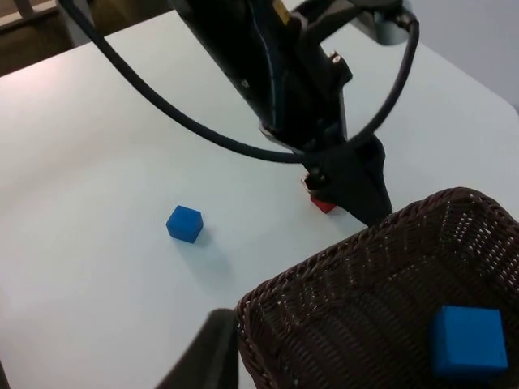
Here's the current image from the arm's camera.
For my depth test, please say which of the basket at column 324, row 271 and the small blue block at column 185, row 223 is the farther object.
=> Of the basket at column 324, row 271 and the small blue block at column 185, row 223, the one sitting further away is the small blue block.
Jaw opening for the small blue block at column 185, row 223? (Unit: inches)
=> The span of the small blue block at column 185, row 223 from edge to edge is 1.5 inches.
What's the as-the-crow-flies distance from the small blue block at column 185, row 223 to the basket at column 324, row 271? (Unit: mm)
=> The distance from the small blue block at column 185, row 223 to the basket at column 324, row 271 is 169 millimetres.
